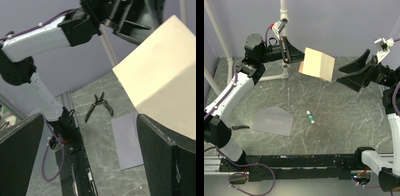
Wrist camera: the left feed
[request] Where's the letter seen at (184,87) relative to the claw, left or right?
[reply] right
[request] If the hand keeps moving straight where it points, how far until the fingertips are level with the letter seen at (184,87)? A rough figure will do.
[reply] 6 cm
